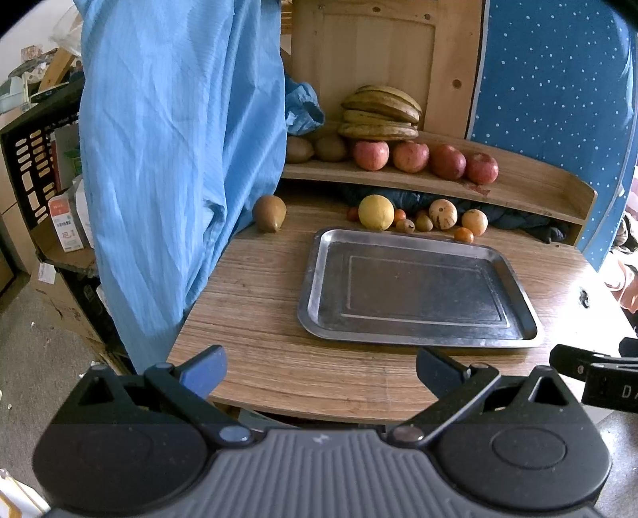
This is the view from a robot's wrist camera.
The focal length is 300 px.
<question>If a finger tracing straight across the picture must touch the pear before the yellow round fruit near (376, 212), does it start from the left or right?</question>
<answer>Left.</answer>
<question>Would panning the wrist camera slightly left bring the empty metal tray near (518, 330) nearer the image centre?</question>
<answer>No.</answer>
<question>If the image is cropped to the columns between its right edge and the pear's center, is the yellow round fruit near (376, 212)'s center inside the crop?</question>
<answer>Yes.</answer>
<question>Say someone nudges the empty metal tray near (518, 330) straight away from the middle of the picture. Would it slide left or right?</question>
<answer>Right.</answer>
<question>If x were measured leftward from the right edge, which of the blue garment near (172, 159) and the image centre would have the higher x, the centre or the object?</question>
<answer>The object.</answer>
